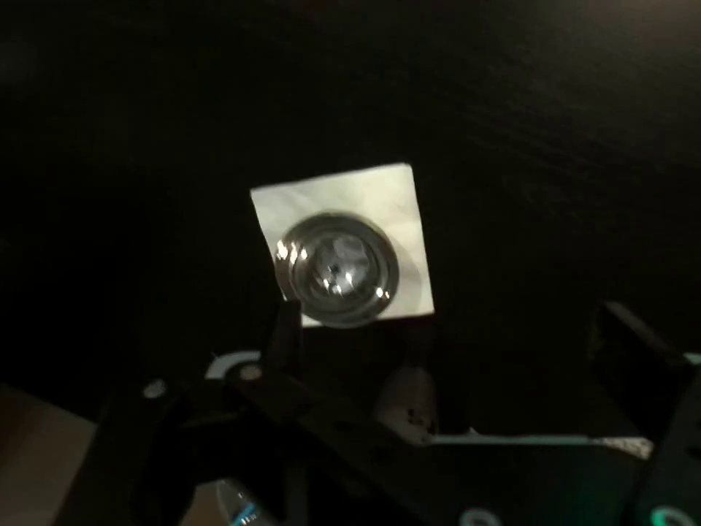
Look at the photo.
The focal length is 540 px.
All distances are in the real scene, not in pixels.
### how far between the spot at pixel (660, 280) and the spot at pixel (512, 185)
about 168 millimetres

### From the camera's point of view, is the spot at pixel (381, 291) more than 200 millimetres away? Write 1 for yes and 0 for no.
1

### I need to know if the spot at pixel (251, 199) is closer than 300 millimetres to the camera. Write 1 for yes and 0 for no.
0

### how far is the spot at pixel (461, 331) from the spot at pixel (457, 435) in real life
about 147 millimetres

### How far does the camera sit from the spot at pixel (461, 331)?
about 578 millimetres

